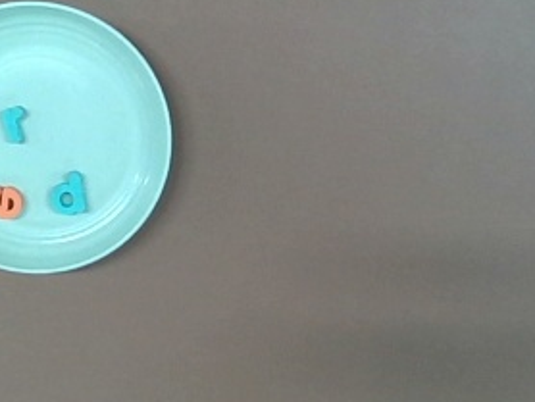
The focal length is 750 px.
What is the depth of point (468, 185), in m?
0.576
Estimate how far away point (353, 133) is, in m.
0.568
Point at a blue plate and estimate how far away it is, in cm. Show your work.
Pixel: (27, 99)
Edges: (33, 2), (33, 272)
Span in pixels = 272 - 2 = 270 px
Real span ≈ 19.8 cm
Distance = focal length * real span / span in pixels = 750 * 19.8 / 270 = 55.0 cm
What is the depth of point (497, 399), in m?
0.605
